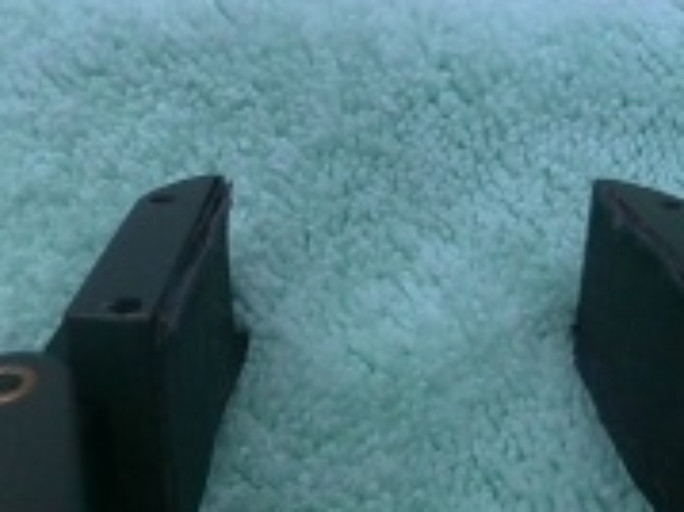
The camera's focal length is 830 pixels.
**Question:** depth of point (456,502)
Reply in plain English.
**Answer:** Around 9.2 centimeters.

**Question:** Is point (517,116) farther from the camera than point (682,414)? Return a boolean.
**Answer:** True

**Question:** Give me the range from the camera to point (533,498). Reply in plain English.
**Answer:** Its depth is about 9.2 centimeters.

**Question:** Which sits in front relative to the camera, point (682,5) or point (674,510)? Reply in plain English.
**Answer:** Point (674,510), by the look of it.

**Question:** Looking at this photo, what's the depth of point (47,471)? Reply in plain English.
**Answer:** Looks like 6.1 centimeters.

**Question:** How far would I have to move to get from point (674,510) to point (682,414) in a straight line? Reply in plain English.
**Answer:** approx 0.9 centimeters

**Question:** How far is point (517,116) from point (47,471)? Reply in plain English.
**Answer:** Approximately 7.7 centimeters.

